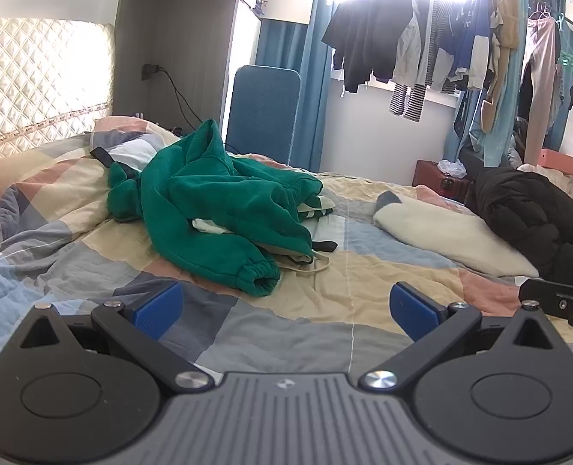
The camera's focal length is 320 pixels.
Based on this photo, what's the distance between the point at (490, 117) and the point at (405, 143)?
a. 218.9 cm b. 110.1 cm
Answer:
b.
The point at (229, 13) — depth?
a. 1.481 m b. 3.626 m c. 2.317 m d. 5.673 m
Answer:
a.
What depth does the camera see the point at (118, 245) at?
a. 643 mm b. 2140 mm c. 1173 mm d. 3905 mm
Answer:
a.
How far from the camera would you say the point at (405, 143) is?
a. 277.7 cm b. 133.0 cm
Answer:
a.
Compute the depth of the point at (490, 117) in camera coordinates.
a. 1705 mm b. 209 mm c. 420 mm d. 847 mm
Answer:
a.
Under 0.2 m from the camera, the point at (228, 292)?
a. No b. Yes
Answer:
a.
